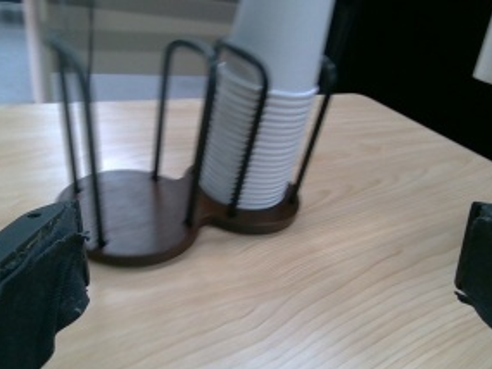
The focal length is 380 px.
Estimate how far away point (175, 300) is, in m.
0.24
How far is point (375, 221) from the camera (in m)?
0.36
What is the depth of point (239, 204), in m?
0.31
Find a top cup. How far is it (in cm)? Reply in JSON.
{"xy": [280, 30], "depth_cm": 23.7}
